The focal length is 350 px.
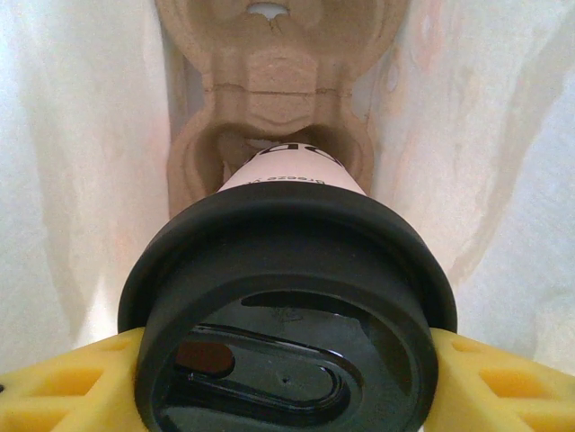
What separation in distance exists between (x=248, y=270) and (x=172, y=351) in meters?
0.024

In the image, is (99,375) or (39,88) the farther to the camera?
(39,88)

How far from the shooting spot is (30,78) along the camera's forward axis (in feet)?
0.596

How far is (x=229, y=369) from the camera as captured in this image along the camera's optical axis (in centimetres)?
8.5

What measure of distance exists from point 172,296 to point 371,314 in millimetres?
40

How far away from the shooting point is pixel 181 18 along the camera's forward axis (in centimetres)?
14.7

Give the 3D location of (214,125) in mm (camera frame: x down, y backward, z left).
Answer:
(-39, -153, 30)

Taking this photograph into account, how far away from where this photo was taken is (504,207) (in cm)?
22.8

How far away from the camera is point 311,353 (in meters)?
0.078

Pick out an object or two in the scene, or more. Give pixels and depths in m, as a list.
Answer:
- takeout coffee [287,297]: 0.072 m
- cardboard carrier [269,108]: 0.150 m

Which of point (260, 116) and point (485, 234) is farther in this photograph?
point (485, 234)

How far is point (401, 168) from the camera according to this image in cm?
21.4

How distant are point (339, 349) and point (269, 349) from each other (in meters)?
0.015

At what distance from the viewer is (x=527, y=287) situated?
10.11 inches

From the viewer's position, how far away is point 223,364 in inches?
3.33

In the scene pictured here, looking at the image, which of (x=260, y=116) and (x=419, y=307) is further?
(x=260, y=116)

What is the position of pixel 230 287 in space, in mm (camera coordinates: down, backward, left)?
(13, -66, 10)

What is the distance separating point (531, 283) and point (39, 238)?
340 millimetres
